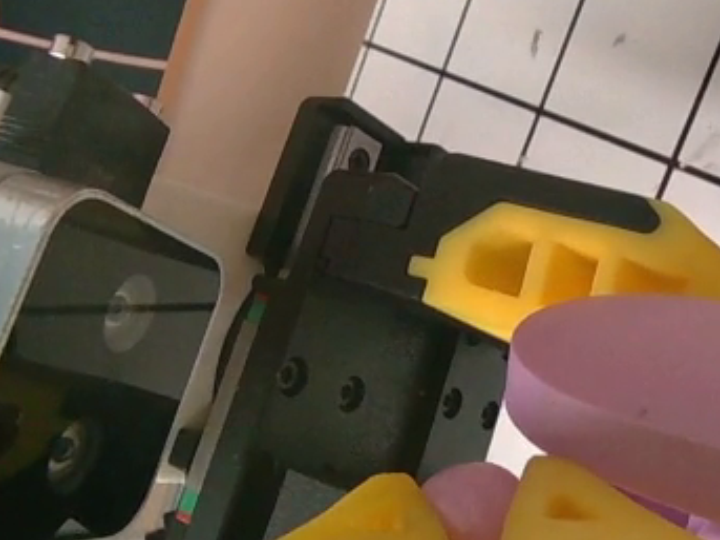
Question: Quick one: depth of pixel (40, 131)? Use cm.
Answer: About 10.5 centimeters

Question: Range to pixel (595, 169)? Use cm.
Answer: About 42.3 centimeters

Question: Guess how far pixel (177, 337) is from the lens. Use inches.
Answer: About 4.6 inches

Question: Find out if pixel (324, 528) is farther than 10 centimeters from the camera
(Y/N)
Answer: N

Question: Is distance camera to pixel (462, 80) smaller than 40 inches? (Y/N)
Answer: Y

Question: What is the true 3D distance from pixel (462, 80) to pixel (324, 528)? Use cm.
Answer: About 47.1 centimeters

